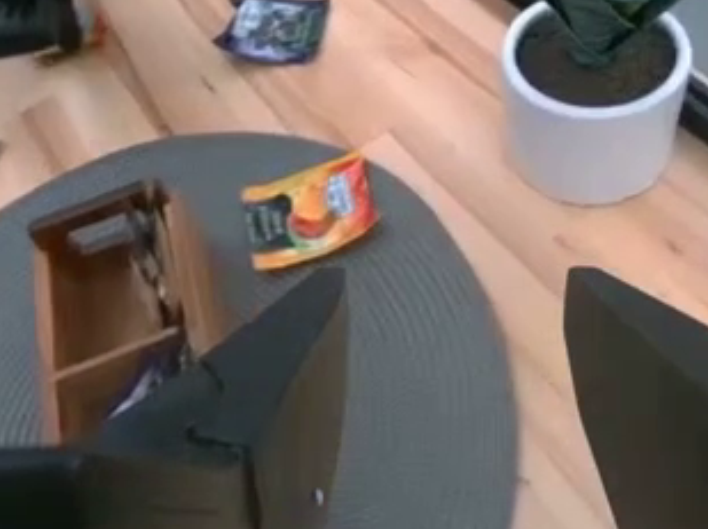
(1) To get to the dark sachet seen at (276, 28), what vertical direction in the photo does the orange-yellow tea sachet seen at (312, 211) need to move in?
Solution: Up.
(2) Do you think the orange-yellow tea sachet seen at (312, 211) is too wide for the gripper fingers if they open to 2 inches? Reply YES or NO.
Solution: YES.
